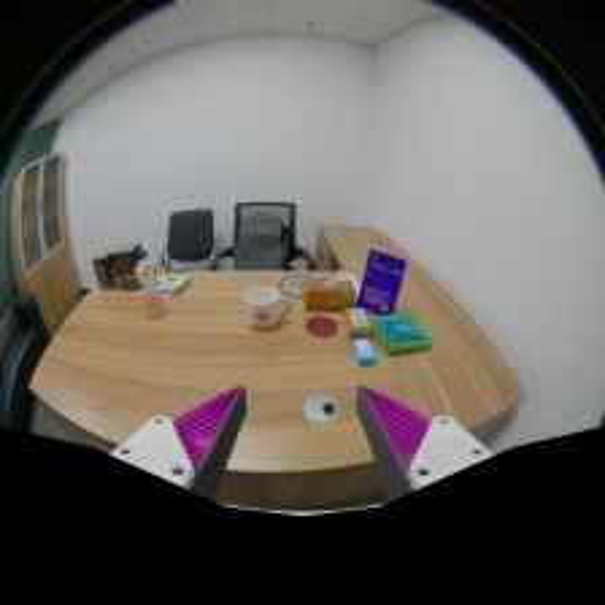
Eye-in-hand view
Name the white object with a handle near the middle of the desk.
A mug

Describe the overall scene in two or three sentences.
A wooden office desk stands in a room with plain white walls, with two dark chairs behind it and a wooden cabinet with glass doors to the left. Various items sit on the desk, including a mug, a pink bottle-like object, boxes and colourful packets. Two gripper fingers with magenta ridged pads reach in from the bottom of the view.

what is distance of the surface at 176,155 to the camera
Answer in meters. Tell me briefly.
1.450 meters or so.

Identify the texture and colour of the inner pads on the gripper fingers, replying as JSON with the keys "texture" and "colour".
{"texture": "ridged", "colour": "magenta"}

